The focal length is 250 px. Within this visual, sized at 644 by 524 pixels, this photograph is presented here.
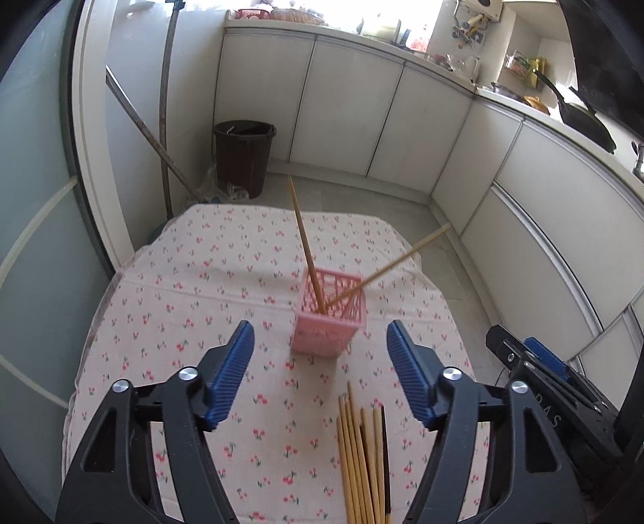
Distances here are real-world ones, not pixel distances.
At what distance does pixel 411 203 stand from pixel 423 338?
113.1cm

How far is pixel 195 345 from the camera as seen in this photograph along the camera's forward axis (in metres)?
0.292

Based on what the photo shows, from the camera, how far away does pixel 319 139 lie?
1076 millimetres

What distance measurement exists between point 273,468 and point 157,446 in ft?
0.462

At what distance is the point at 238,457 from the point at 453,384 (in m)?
0.265

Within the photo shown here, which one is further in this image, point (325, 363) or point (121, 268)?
point (121, 268)

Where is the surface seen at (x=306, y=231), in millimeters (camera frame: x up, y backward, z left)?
(65, -506, 32)

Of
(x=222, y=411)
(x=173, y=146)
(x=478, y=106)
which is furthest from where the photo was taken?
(x=478, y=106)

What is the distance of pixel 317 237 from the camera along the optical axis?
499 millimetres

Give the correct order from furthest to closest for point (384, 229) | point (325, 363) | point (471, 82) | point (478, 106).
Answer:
1. point (471, 82)
2. point (478, 106)
3. point (384, 229)
4. point (325, 363)

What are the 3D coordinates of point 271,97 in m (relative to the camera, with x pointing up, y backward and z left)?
(0.734, -0.911, 0.224)

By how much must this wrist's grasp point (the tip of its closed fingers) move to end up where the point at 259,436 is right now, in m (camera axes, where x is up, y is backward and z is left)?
(-0.167, -0.102, 0.072)

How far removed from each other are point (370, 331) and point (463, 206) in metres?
0.948

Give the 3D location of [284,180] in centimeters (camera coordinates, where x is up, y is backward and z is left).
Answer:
(41.4, -119.2, 18.8)

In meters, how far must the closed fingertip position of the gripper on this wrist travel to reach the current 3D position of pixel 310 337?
0.168

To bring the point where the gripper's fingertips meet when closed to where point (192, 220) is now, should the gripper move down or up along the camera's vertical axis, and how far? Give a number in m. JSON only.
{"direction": "up", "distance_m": 0.125}

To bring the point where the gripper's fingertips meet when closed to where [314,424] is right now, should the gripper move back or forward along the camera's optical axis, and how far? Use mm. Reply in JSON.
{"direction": "forward", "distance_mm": 128}

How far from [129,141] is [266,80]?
698mm

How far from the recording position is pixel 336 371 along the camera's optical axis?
31.7 centimetres

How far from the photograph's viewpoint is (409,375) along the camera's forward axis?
0.085 metres

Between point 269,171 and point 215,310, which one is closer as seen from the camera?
point 215,310

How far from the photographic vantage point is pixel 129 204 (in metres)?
0.496

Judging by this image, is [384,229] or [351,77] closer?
[384,229]

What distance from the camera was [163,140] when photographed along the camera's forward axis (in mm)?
475

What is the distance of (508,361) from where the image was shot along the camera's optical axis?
0.118 metres

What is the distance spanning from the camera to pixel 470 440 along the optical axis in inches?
1.75

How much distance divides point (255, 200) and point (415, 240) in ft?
2.409
